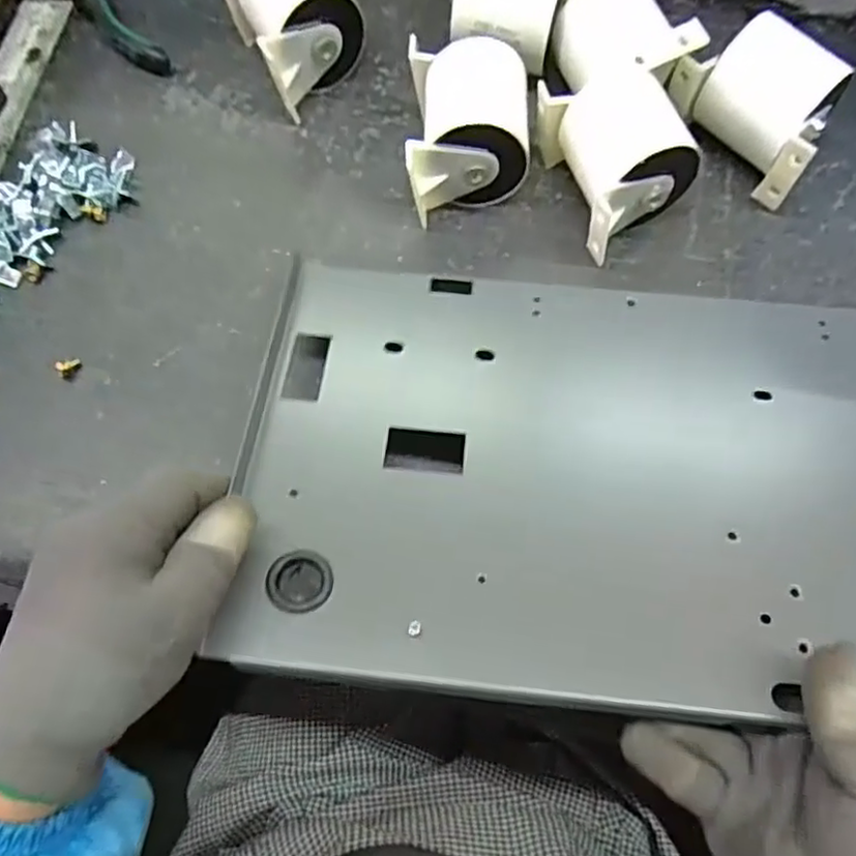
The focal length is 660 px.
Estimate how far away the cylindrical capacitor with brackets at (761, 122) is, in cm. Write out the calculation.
Endpoints: (847, 62), (752, 198)
Physical size ~ 10.0 cm
Size in the image = sqrt((847 - 752)**2 + (198 - 62)**2) = 166 px
Distance from the camera = focal length * physical size / size in the image = 660 * 10.0 / 166 = 39.8 cm
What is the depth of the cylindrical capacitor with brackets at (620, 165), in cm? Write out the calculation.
Endpoints: (580, 88), (660, 213)
Physical size ~ 8.8 cm
Size in the image = sqrt((660 - 580)**2 + (213 - 88)**2) = 148 px
Distance from the camera = focal length * physical size / size in the image = 660 * 8.8 / 148 = 39.2 cm
